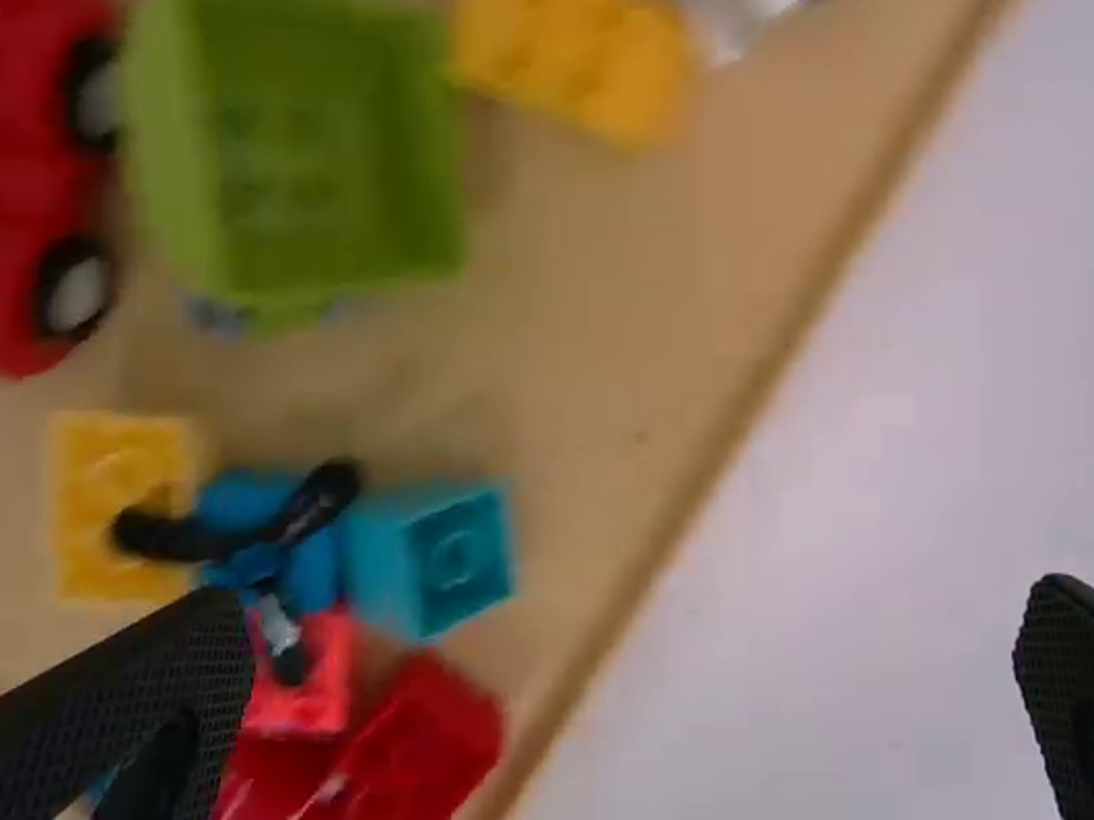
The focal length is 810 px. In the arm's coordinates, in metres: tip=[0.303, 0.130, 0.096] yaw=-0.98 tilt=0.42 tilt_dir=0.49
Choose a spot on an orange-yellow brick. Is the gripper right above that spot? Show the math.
Orange-yellow brick: at (571, 44)
Going straight down, the gripper lands at: (614, 441)
Offset right in the image ~ -0.010 m
Offset up in the image ~ 0.100 m
Image right, in the arm's axes = (cos(yaw), sin(yaw)) = (cos(-0.98), sin(-0.98)) = (0.557, -0.830)
Image up, in the arm's axes = (-sin(yaw), cos(yaw)) = (0.830, 0.557)
Move = offset right * image right + offset up * image up = -0.010 * (0.557, -0.830) + 0.100 * (0.830, 0.557) = (0.077, 0.064) m
Target = tip + move = (0.303, 0.130) + (0.077, 0.064) = (0.380, 0.194) m
Distance to move = sqrt(0.077**2 + 0.064**2) = 0.100 m
Lined up (within 0.02 m)? 0.100 >= 0.02, so no
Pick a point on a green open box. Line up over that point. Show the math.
Green open box: at (310, 130)
Going straight down, the gripper lands at: (614, 441)
Offset right in the image ~ -0.067 m
Offset up in the image ~ 0.075 m
Image right, in the arm's axes = (cos(yaw), sin(yaw)) = (cos(-0.98), sin(-0.98)) = (0.557, -0.830)
Image up, in the arm's axes = (-sin(yaw), cos(yaw)) = (0.830, 0.557)
Move = offset right * image right + offset up * image up = -0.067 * (0.557, -0.830) + 0.075 * (0.830, 0.557) = (0.025, 0.097) m
Target = tip + move = (0.303, 0.130) + (0.025, 0.097) = (0.328, 0.227) m
Distance to move = sqrt(0.025**2 + 0.097**2) = 0.100 m
Lined up before the move (within 0.02 m)? 0.100 >= 0.02, so no
